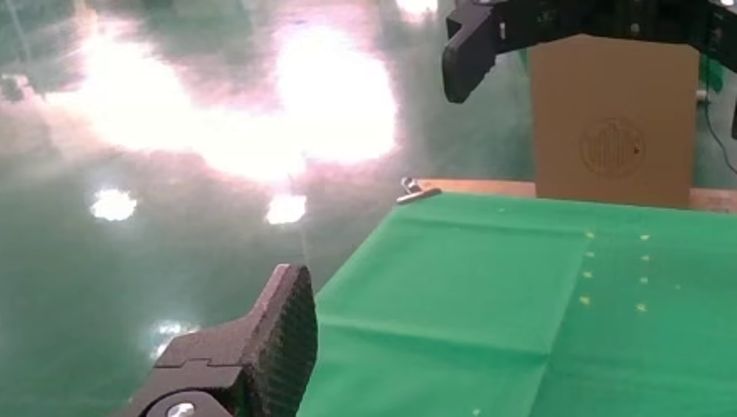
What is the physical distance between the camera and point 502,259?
1008mm

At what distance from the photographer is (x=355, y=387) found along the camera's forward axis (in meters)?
0.819

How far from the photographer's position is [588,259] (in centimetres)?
98.7

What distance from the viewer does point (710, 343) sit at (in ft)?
2.664

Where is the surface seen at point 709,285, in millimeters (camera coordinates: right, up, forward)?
(452, -101, 911)

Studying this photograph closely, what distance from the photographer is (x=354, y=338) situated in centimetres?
89.3

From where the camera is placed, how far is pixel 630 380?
30.58 inches

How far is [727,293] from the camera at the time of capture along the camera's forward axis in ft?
2.928

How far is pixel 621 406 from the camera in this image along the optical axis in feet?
2.444

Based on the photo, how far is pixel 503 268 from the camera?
39.05 inches
